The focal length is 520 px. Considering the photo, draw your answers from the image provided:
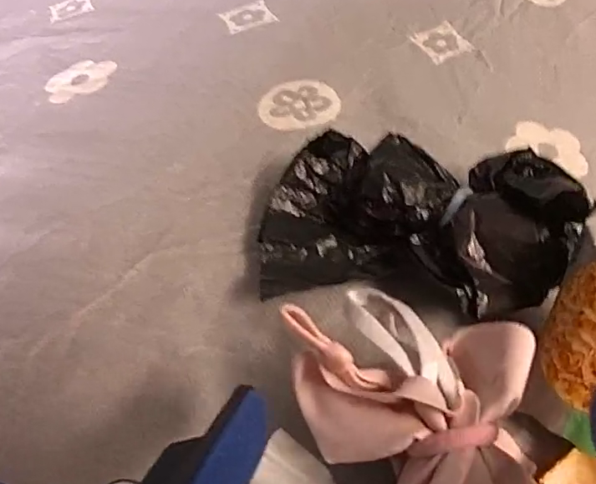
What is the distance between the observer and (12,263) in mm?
207

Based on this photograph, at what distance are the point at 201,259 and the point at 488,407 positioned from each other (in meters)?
0.131

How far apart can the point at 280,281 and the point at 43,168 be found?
0.489ft

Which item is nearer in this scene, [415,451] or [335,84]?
[415,451]

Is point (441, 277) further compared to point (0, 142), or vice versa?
point (0, 142)

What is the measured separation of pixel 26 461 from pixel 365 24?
0.309m

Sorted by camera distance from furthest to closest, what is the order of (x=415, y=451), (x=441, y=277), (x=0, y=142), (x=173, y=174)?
(x=0, y=142) → (x=173, y=174) → (x=441, y=277) → (x=415, y=451)

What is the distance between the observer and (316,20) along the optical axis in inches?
12.80

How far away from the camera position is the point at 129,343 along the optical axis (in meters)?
0.183

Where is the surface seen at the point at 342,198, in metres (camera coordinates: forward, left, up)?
(0.197, -0.017, 0.017)

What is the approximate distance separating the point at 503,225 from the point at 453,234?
18 millimetres

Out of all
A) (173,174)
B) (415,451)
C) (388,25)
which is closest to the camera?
(415,451)

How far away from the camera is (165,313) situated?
19.0cm

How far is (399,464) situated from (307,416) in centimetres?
2.7

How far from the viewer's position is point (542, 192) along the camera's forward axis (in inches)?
6.76

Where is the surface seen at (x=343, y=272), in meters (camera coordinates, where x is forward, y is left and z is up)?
(0.192, -0.017, -0.011)

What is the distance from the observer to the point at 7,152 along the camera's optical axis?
0.838ft

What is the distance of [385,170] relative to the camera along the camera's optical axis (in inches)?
7.54

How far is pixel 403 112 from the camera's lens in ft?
0.868

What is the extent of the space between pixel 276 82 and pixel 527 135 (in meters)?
0.143

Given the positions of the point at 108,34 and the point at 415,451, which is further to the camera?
the point at 108,34

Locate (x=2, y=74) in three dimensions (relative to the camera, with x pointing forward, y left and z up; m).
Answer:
(0.308, 0.216, 0.114)

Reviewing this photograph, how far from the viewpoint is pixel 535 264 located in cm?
16.3
